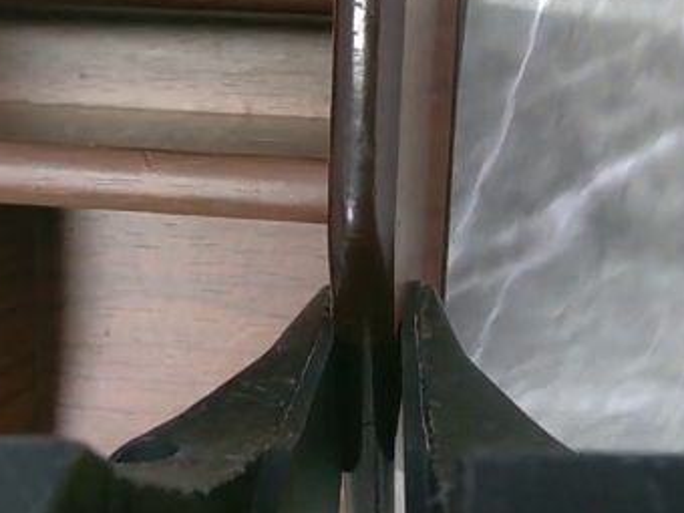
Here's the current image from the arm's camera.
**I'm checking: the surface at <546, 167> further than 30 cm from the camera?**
Nope.

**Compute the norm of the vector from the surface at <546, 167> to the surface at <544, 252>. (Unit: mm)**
About 25 mm.

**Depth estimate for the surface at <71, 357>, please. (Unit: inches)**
About 6.5 in.

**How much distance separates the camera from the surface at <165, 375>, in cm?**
About 16.4 cm.

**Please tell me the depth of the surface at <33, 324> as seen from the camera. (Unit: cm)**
About 16.3 cm.

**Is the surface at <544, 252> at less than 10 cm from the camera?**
Nope.

